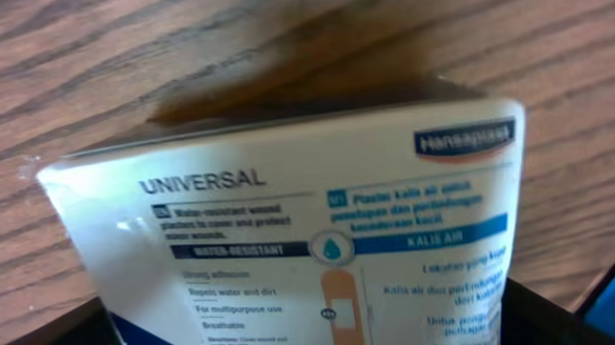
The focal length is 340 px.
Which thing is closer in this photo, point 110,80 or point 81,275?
point 110,80

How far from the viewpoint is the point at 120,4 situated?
8.1cm

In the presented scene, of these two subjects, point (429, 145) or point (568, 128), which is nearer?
point (429, 145)

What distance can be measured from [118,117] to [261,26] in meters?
0.045

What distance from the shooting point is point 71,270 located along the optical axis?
110 mm

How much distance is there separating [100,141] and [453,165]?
3.54 inches

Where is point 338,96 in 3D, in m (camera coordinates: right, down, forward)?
(0.008, -0.020, 0.090)

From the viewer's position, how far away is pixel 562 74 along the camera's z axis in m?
0.088

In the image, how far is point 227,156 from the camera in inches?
2.13

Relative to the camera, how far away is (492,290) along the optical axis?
0.197 feet

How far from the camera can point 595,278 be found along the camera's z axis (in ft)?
0.370

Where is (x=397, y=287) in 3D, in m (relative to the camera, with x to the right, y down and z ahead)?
(0.016, 0.020, 0.060)

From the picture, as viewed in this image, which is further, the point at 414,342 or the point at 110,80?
the point at 110,80

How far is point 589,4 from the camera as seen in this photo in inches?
3.22

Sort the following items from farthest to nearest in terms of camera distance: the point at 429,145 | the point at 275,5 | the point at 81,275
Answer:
the point at 81,275, the point at 275,5, the point at 429,145

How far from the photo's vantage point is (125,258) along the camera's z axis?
64 mm

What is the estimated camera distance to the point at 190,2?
8.1cm

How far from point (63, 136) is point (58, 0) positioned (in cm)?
3.4

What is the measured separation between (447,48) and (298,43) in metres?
0.038

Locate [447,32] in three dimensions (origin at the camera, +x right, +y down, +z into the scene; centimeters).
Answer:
(3.5, -3.5, 8.4)

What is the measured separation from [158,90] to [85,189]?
0.038 m

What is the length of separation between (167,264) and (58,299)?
7.9 centimetres

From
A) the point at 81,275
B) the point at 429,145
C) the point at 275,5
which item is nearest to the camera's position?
the point at 429,145
